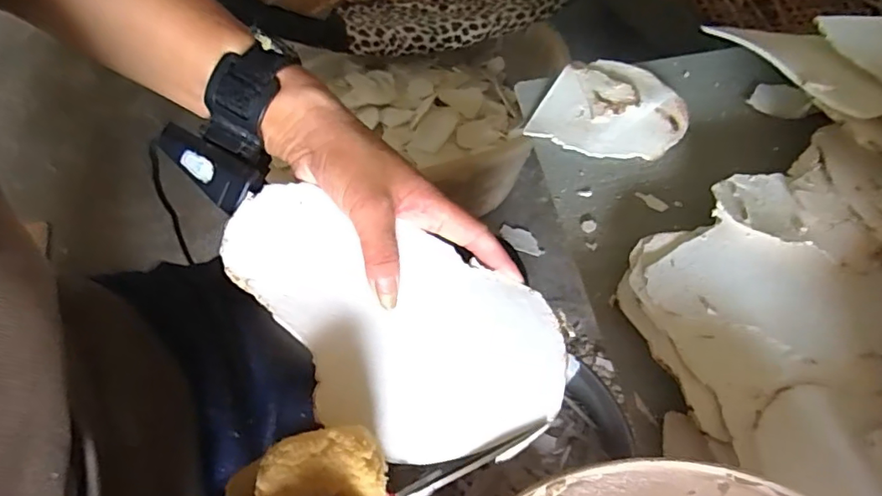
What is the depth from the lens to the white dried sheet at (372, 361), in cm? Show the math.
Edges: (224, 228), (561, 408)
Real size parallel to the image plane ≈ 22.2 cm
Size in pixels = √((561 - 224)² + (408 - 228)²) = 382 px
Focal length ≈ 550 px
Distance from the camera = focal length × real size / size in pixels = 550 × 22.2 / 382 = 32.0 cm
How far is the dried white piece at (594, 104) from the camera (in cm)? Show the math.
Edges: (546, 91), (685, 132)
Real size parallel to the image plane ≈ 13.2 cm
Size in pixels = √((685 - 546)² + (132 - 91)²) = 145 px
Distance from the camera = focal length × real size / size in pixels = 550 × 13.2 / 145 = 50.1 cm
